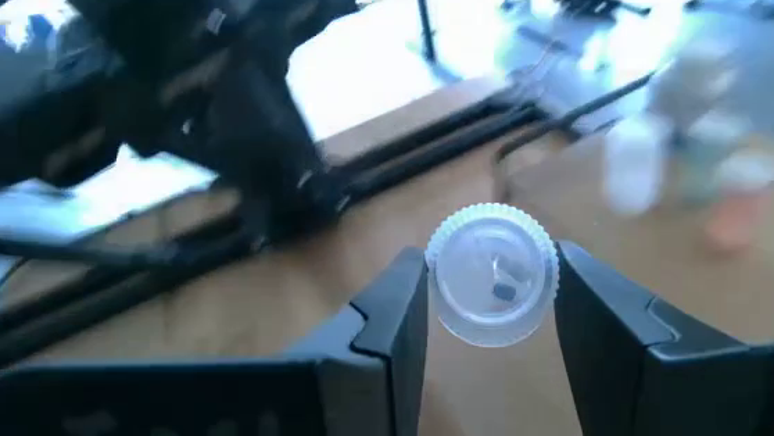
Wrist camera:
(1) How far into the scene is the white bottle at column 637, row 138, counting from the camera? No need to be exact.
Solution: 28 centimeters
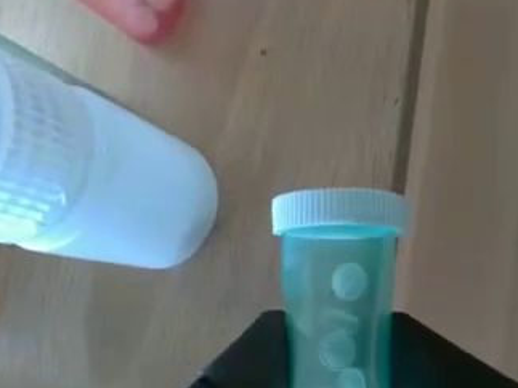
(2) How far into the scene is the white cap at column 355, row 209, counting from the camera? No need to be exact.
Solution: 9 centimeters
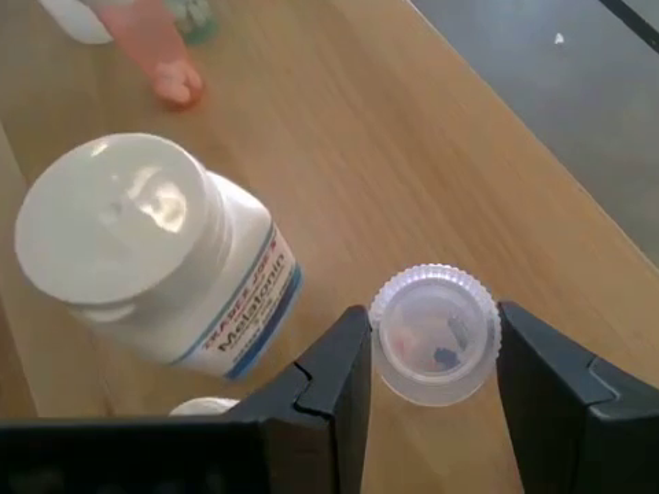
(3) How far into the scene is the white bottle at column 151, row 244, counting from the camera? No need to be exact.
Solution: 9 centimeters
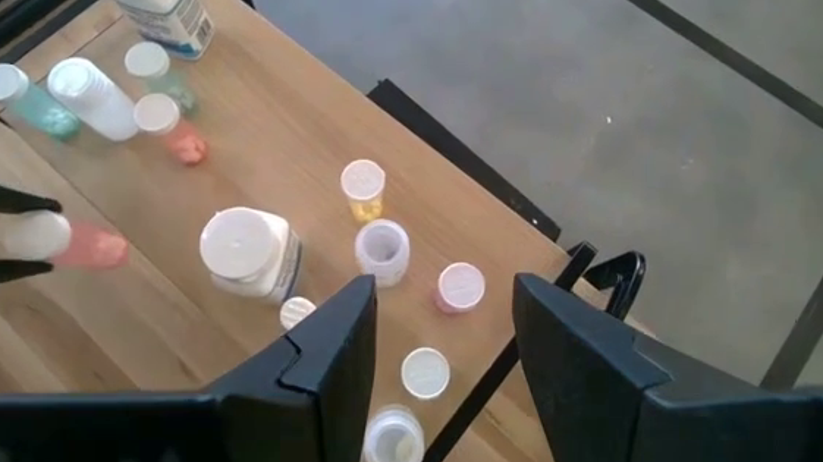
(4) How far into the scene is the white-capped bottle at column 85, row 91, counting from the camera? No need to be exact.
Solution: 30 centimeters
